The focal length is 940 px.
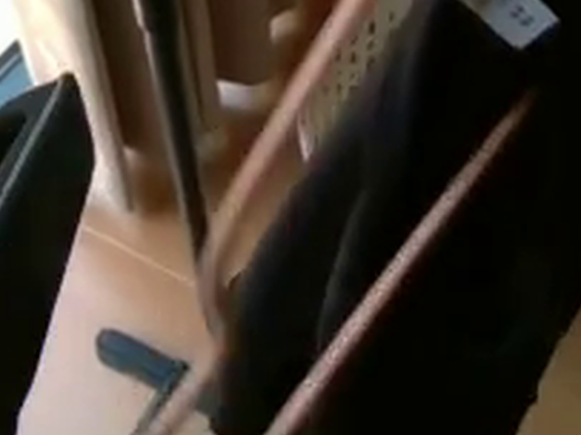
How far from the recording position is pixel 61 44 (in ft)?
3.69

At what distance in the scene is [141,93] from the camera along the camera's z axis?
4.165 ft

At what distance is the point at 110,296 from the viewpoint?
1358 mm

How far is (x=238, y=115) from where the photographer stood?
1526 millimetres

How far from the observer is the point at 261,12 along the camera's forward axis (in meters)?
1.30

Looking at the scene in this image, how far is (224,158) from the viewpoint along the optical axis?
58.73 inches

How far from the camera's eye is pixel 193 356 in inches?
51.11

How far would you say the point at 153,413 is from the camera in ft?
4.14
